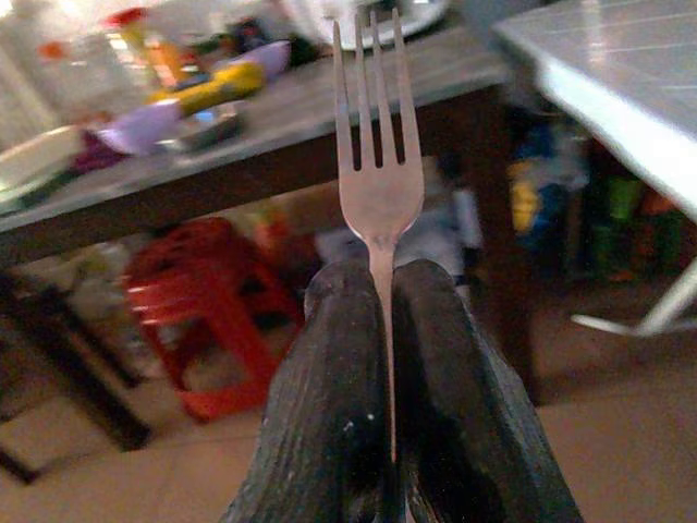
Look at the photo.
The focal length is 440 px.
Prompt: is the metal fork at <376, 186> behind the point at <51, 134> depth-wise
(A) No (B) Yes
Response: (A) No

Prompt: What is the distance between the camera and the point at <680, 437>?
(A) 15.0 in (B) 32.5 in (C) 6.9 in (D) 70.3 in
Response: (B) 32.5 in

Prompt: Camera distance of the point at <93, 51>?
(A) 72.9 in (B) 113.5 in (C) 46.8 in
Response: (C) 46.8 in

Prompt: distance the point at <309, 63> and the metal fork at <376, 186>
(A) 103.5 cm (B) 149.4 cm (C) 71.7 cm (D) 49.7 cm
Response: (A) 103.5 cm

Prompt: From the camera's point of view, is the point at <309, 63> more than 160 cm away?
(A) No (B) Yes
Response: (A) No

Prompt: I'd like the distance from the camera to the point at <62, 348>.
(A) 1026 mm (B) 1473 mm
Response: (A) 1026 mm

